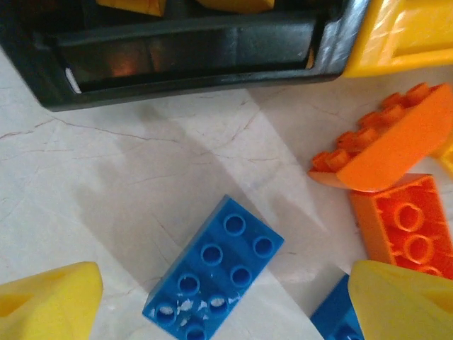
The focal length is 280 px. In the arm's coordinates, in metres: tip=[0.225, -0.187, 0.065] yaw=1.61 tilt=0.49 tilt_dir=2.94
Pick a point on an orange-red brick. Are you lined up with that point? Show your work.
Orange-red brick: pixel (407, 227)
Where the gripper would land: (216, 255)
Offset right in the picture ≈ 0.088 m
Offset up in the picture ≈ 0.009 m
Picture right, in the arm's axes = (cos(yaw), sin(yaw)) = (cos(1.61), sin(1.61)) = (-0.039, 0.999)
Picture up, in the arm's axes = (-sin(yaw), cos(yaw)) = (-0.999, -0.039)
Move = offset right · picture right + offset up · picture up = 0.088 · (-0.039, 0.999) + 0.009 · (-0.999, -0.039) = (-0.012, 0.088) m
Goal = tip + move = (0.225, -0.187) + (-0.012, 0.088) = (0.213, -0.099) m
Length of the move = √((-0.012)² + 0.088²) = 0.089 m
Lined up (within 0.02 m)? 0.089 ≥ 0.02, so no
